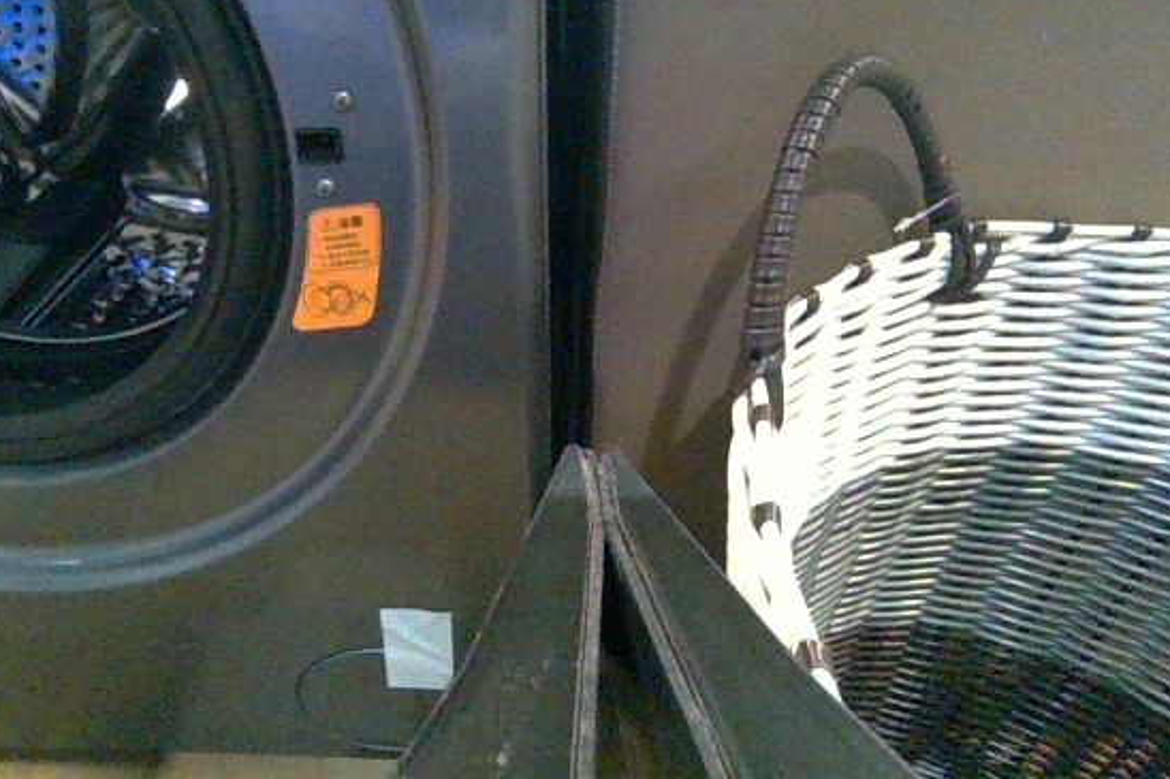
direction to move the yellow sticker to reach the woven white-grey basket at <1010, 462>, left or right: right
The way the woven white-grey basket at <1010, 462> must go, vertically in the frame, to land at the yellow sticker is up.
